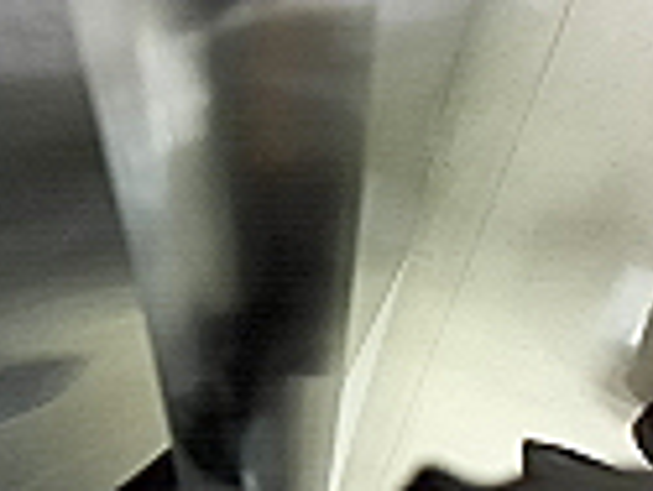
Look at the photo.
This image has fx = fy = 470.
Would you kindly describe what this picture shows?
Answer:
It is a blurry close-up of a shiny, metallic-looking vertical surface with dark reflections, next to a pale cream surface with a thin line on it, and dark jagged shapes at the lower right.
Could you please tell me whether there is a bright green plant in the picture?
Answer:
No, there isn't.
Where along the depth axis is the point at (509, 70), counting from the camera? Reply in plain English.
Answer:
The point at (509, 70) lies at roughly 72.6 centimeters from the camera.
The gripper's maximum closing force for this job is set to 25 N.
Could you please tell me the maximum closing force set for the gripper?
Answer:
25 N
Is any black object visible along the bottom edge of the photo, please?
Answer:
Yes, there is.
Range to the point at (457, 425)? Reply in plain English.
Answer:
Relative to the camera, the point at (457, 425) sits at a depth of 110.4 centimeters.
